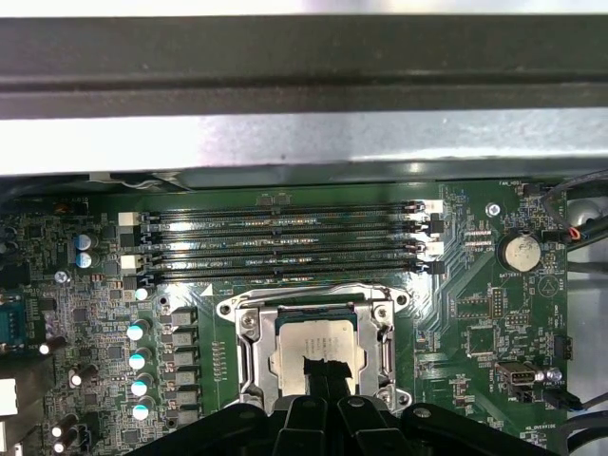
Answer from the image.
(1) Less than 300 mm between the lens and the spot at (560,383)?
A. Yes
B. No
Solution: A.
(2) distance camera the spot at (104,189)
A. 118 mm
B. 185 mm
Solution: B.
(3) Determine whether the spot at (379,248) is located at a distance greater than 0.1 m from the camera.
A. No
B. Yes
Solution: B.
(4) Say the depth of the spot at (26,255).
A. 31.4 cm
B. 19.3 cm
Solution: B.
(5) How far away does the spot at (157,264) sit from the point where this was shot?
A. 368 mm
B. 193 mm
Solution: B.
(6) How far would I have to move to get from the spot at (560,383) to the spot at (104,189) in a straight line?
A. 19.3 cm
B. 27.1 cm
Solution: B.
